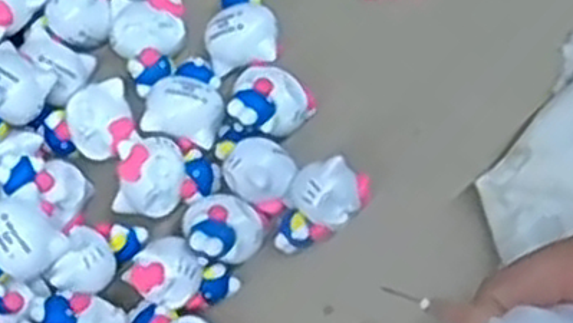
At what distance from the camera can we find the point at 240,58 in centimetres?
33.8

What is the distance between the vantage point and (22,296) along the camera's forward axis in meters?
0.308

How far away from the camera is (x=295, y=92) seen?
32.9 cm

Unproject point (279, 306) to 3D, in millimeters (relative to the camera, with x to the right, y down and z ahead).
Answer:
(-2, 47, 328)

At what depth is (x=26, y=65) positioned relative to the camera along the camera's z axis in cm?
31.9

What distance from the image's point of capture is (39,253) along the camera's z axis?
301 mm

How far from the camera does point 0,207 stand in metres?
0.301

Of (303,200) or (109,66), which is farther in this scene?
(109,66)

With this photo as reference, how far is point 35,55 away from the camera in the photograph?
331 mm

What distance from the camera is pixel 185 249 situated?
30.7cm

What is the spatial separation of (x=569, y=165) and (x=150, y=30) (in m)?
0.146

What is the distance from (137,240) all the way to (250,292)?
0.041 meters

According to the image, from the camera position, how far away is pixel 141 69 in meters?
0.338

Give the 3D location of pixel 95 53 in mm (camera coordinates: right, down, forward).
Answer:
(-67, -38, 347)

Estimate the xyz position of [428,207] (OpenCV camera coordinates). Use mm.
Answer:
(47, 15, 335)

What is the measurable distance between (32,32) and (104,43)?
0.024 m

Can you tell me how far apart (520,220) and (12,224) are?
15.6cm

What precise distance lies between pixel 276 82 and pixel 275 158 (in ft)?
0.087

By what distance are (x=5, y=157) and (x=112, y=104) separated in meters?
0.039
